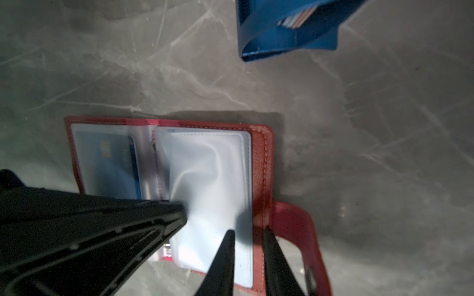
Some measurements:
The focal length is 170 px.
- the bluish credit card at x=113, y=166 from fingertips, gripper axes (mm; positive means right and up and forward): [-96, +20, +39]
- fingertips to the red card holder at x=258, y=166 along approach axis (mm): 16
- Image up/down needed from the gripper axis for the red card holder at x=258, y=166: up
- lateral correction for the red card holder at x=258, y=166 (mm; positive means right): +8
